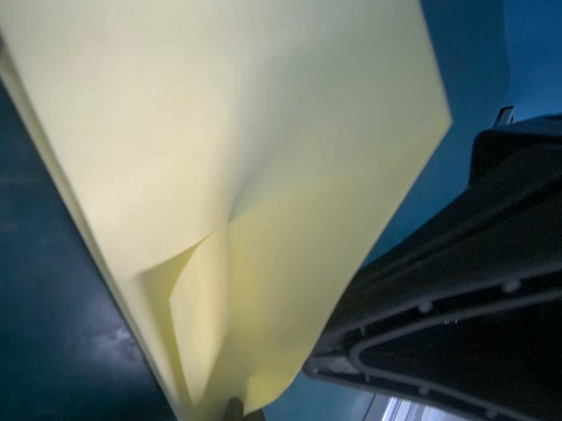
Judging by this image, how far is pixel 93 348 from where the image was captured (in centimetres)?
6.2

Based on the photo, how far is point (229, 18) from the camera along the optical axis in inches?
2.51

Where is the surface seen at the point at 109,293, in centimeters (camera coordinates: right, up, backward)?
(-4.3, -1.9, -6.3)

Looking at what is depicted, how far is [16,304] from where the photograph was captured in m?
0.050

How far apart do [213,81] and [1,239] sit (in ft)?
0.174

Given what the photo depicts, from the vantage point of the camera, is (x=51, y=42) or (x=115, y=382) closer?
(x=51, y=42)

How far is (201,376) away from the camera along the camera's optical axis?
81mm

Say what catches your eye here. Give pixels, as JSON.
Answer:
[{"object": "paper plane", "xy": [236, 147]}]

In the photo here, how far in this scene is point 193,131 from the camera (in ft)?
0.199

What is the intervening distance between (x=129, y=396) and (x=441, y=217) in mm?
97

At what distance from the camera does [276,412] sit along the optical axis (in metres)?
0.114

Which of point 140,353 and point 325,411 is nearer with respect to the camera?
point 140,353

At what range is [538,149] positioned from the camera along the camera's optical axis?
0.079m

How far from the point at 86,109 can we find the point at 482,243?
0.283ft

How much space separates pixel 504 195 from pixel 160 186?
79 millimetres

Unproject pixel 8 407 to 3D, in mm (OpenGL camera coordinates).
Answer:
(-60, -40, -50)

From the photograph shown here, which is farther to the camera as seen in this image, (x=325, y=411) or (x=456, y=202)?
(x=325, y=411)

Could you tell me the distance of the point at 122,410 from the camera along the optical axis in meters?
0.069
